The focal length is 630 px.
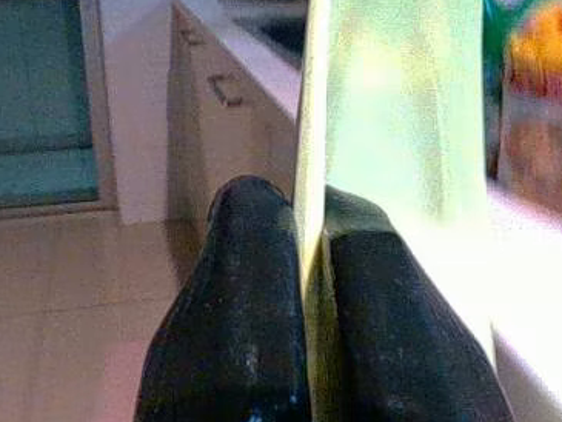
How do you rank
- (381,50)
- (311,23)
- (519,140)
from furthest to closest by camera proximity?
(519,140) > (381,50) > (311,23)

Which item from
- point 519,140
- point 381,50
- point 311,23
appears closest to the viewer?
point 311,23

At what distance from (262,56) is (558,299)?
0.63m

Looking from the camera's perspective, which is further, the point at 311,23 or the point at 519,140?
the point at 519,140

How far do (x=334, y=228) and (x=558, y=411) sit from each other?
24.5 cm

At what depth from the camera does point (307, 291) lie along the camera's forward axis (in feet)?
0.26

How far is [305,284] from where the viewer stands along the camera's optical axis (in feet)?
0.26

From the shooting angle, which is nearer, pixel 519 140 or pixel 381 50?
pixel 381 50

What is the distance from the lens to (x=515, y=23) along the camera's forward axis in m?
0.45

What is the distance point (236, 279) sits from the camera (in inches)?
2.67

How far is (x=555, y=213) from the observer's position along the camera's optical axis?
0.43 metres

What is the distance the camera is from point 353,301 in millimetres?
69

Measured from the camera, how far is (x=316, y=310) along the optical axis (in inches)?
3.04

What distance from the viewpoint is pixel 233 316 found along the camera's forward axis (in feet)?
0.21

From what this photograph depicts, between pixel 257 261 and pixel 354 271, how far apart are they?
1.1 cm

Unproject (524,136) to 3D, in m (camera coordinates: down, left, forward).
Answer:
(-0.052, -0.168, 0.442)

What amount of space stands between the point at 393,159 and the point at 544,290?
206mm

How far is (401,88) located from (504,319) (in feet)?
0.61

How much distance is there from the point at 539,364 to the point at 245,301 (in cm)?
26.7

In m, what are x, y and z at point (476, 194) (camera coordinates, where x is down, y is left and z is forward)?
(-0.006, -0.063, 0.207)

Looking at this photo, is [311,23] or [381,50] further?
[381,50]

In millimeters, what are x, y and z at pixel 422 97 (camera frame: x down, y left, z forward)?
(-34, -42, 186)

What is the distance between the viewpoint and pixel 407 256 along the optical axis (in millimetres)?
75
